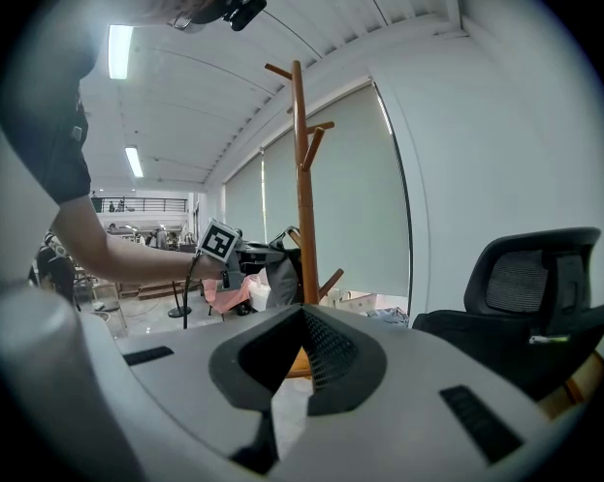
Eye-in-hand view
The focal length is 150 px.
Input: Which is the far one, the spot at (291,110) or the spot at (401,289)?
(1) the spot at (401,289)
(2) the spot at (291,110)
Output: 1
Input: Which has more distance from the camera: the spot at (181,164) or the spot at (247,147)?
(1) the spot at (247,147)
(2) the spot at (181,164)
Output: 2
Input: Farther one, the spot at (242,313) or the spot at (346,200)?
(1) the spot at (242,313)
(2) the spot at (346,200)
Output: 1
